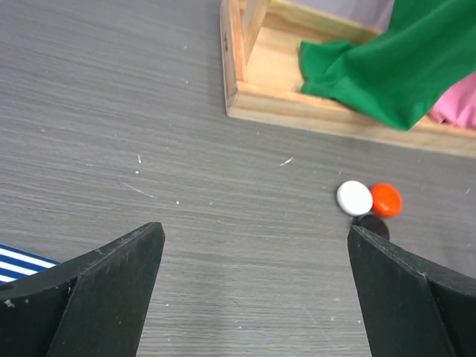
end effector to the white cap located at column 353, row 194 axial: 18.5 centimeters.
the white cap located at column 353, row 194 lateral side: Right.
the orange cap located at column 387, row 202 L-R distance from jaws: 17.4 centimeters right.
